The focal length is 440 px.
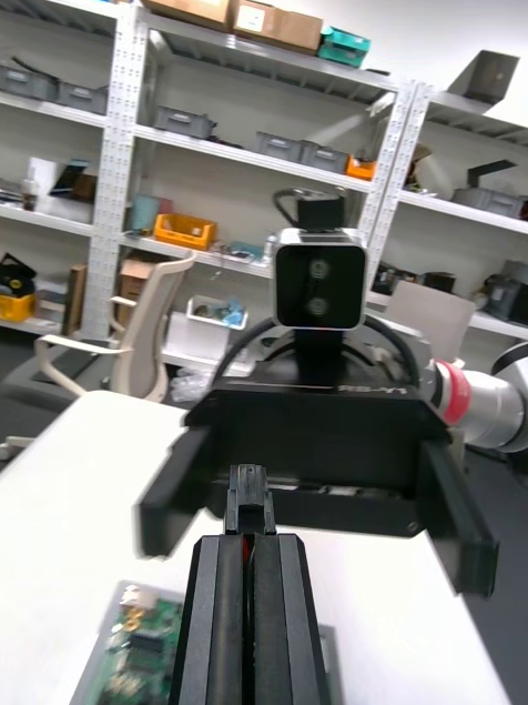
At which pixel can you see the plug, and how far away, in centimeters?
[250,494], 12.0 centimeters

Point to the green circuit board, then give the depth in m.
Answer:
[136, 656], 0.317 m

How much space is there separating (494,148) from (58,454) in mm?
2996

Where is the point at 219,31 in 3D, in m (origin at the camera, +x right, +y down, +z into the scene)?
(-0.228, -1.628, 2.176)

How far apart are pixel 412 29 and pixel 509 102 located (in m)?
0.67

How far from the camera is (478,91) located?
214.5cm

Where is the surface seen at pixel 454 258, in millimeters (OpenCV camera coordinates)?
(1275, -633, 2914)

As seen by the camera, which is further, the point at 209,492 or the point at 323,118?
the point at 323,118

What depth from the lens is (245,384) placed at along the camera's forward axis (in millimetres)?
195

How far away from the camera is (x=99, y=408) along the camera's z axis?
2.984 feet

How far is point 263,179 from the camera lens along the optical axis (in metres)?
2.79

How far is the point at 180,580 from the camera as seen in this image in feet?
1.86

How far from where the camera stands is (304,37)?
2120 millimetres

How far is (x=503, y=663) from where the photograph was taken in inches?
53.67

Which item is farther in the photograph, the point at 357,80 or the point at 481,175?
the point at 481,175

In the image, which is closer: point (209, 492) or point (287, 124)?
point (209, 492)

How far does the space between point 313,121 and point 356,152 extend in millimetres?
330

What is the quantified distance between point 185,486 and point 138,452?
0.69 m

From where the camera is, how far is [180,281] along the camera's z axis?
1.55 m
